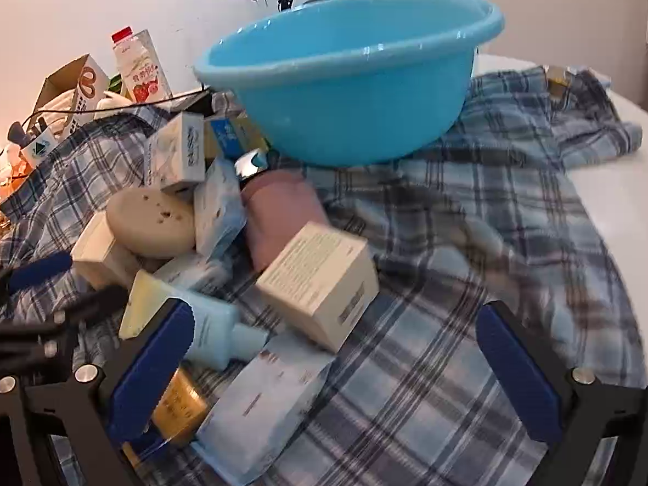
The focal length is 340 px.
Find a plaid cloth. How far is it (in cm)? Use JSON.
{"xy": [444, 385], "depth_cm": 15.8}
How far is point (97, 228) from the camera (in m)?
0.24
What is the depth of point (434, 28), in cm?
35.1
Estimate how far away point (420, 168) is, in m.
0.29
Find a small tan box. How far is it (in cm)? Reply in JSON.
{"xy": [317, 281], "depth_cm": 16.8}
